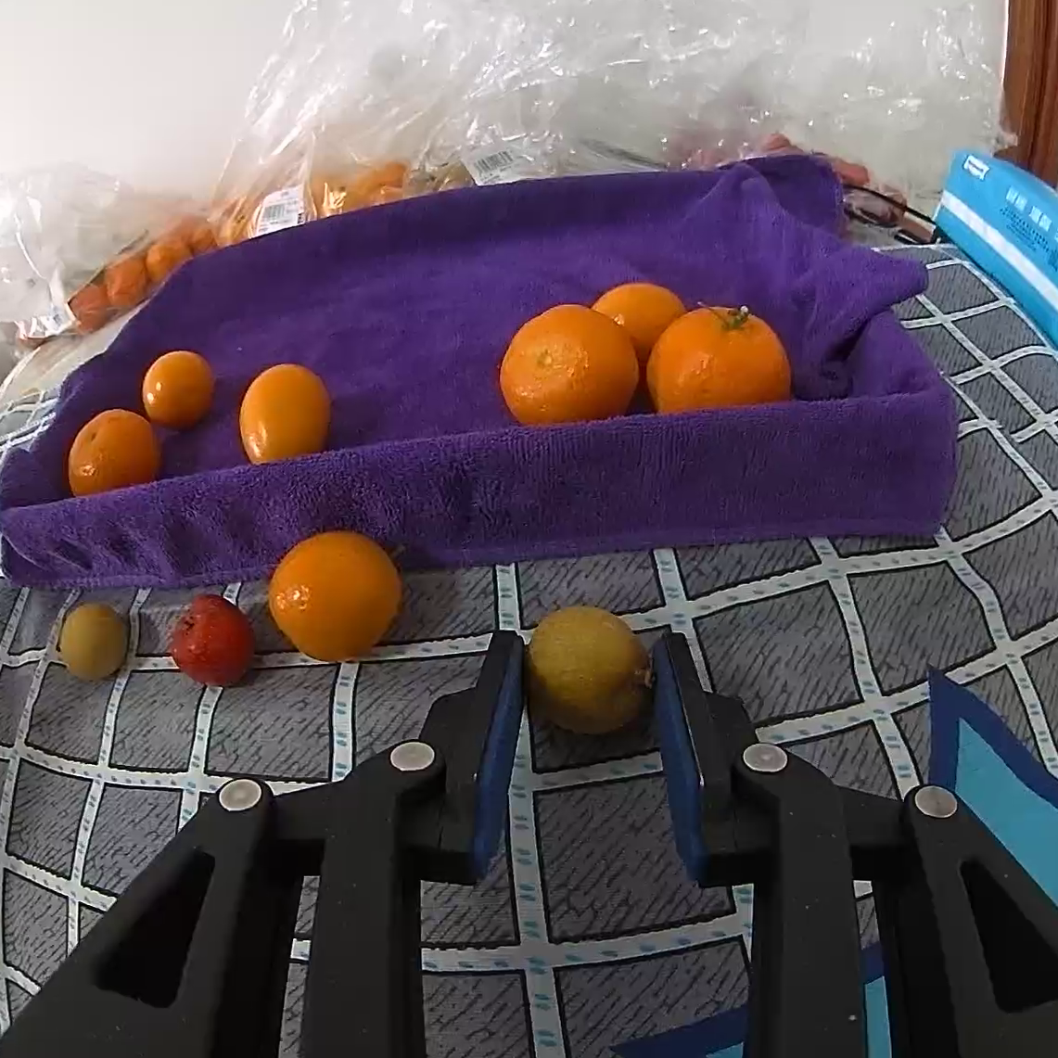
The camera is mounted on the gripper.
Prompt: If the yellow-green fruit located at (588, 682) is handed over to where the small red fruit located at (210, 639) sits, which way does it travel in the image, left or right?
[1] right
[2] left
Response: [2] left

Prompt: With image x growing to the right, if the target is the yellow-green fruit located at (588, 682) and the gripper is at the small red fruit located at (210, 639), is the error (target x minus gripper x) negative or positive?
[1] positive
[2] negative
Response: [1] positive

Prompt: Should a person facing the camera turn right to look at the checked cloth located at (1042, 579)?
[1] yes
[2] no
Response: [2] no

